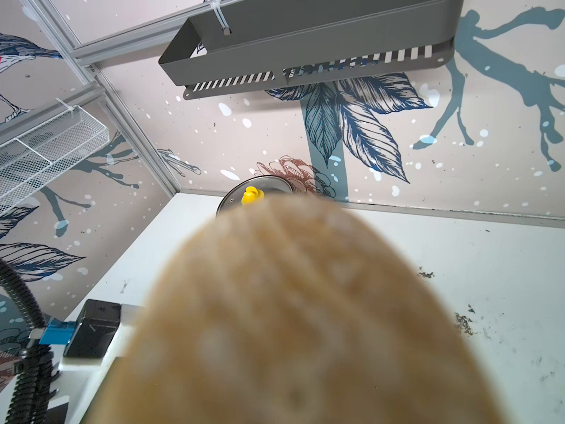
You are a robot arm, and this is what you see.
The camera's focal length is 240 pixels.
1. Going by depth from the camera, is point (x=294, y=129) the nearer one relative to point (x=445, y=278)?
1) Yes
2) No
2
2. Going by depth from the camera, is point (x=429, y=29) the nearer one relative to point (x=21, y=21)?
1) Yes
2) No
1
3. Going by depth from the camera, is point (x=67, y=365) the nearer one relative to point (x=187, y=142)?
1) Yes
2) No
1
